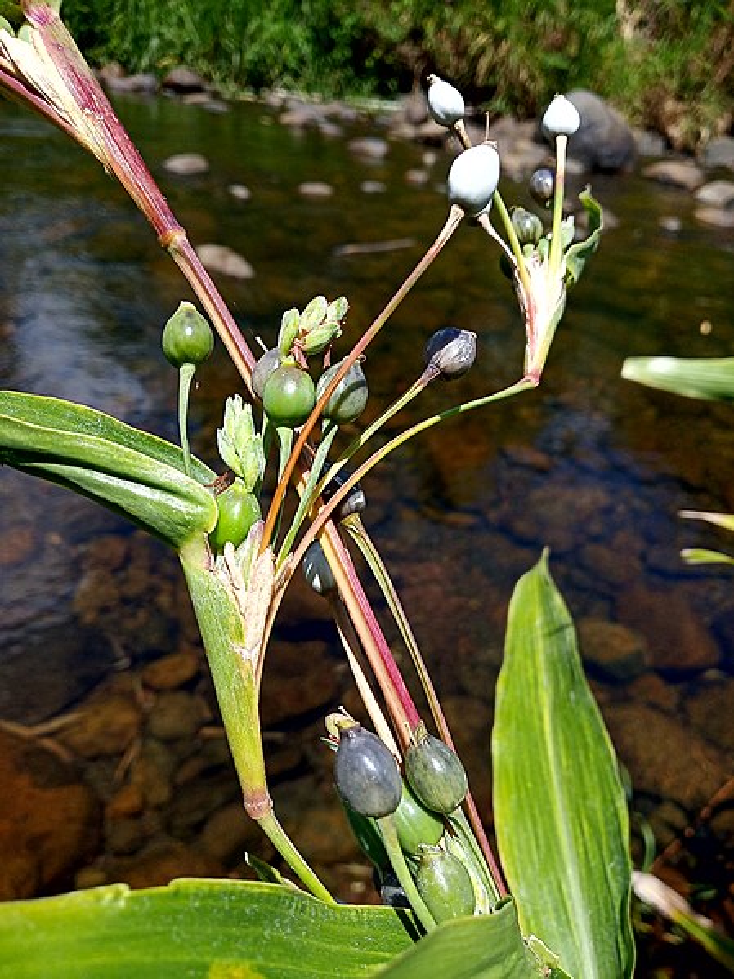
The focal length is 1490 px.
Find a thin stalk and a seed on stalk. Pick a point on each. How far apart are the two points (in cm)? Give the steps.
Thin stalk: pixel (424, 677), depth ~ 16.1 cm
Seed on stalk: pixel (367, 772), depth ~ 14.4 cm
Offset in the image plane ~ 0.9 cm
Depth offset = 16.1 - 14.4 = 1.7 cm
Distance = sqrt(offset in the image plane**2 + depth offset**2) = sqrt(0.9**2 + 1.7**2) = 1.9 cm
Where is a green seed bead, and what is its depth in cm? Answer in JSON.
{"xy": [435, 773], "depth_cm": 14.8}
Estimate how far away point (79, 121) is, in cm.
14.2
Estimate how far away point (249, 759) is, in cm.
14.5
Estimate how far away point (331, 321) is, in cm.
14.6
